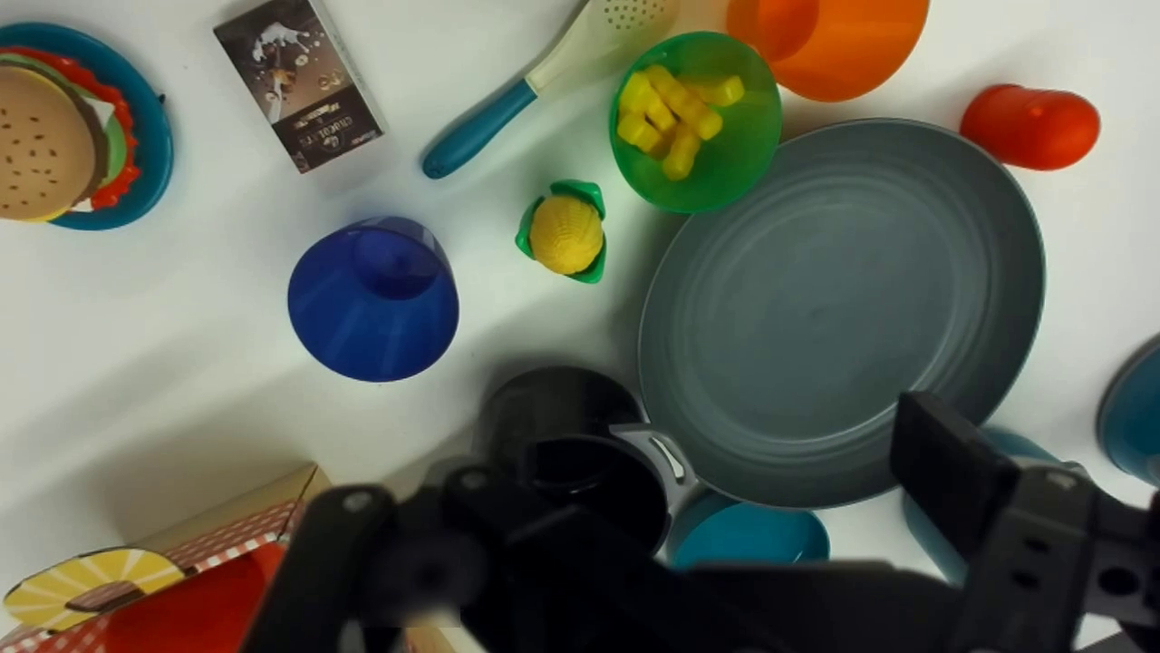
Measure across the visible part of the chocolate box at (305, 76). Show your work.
True span ≈ 5.1 cm
Opposite edges: (256, 103), (347, 54)
Span in the image = √((347 − 256)² + (103 − 54)²) = 103 px
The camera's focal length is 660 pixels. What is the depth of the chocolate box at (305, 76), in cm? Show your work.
Distance from the camera = focal length × true span / span in the image = 660 × 5.1 / 103 = 32.7 cm
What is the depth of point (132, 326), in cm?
37.8
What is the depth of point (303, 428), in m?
0.416
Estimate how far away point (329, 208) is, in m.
0.367
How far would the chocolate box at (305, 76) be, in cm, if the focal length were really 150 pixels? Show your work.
Distance from the camera = focal length × true span / span in the image = 150 × 5.1 / 103 = 7.4 cm
